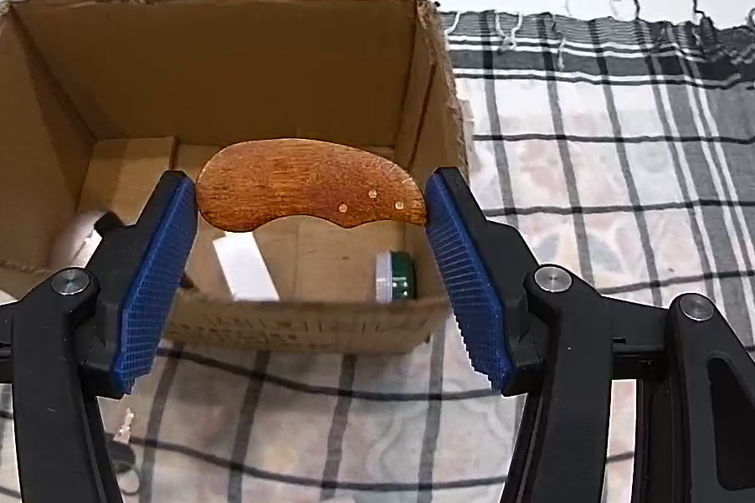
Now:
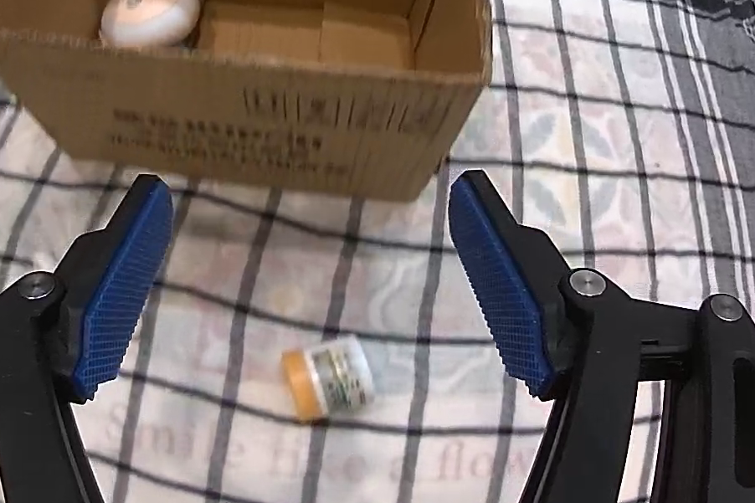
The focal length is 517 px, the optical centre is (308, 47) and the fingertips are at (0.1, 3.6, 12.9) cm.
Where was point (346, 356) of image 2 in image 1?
out of view
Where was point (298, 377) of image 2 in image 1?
out of view
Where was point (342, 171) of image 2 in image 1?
[332, 325]
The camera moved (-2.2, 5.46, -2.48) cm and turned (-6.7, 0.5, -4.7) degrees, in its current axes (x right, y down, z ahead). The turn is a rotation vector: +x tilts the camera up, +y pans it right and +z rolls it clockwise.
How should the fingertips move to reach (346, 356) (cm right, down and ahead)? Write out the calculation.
Match in image 1: out of view, so can't triangulate
Depth by eye ≈ 22.0 cm
Right of the camera ≈ 1.8 cm
Down from the camera ≈ 15.1 cm
Offset = (right, down, depth) - fingertips = (1.8, 15.1, 22.0) - (0.1, 3.6, 12.9) = (1.7, 11.5, 9.1) cm
Would the fingertips close on that exact spot? no
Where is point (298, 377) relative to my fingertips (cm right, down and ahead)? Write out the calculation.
Match in image 1: out of view, so can't triangulate
Depth by eye ≈ 21.2 cm
Right of the camera ≈ -0.5 cm
Down from the camera ≈ 15.8 cm
Offset = (right, down, depth) - fingertips = (-0.5, 15.8, 21.2) - (0.1, 3.6, 12.9) = (-0.6, 12.2, 8.3) cm
Would the fingertips close on that exact spot? no
